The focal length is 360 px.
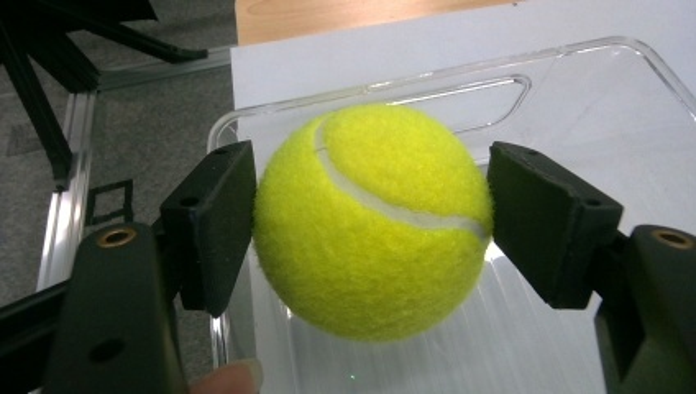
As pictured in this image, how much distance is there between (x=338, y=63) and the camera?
9.14 inches

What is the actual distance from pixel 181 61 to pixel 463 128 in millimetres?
1206

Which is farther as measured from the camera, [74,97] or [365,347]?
[74,97]

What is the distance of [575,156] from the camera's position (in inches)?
7.58

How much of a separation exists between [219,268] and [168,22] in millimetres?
1488

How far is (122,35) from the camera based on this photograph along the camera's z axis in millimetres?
1024

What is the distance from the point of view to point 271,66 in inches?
9.20

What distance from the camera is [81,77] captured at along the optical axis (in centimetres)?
108.2

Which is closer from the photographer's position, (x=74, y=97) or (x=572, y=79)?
(x=572, y=79)

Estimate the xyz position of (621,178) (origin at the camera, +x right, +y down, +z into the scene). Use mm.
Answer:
(144, -10, 186)

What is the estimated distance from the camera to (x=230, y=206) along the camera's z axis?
84mm

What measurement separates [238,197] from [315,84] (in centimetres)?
15.3

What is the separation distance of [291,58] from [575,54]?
0.166 meters

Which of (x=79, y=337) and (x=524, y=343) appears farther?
(x=524, y=343)

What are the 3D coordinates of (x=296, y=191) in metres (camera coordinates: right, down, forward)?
(-0.011, -0.001, 0.073)

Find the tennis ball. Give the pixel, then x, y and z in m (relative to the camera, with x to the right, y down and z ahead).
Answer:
[373, 222], at (0.005, 0.005, 0.066)

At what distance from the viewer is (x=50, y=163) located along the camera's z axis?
3.099 feet

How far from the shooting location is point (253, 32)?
0.281m
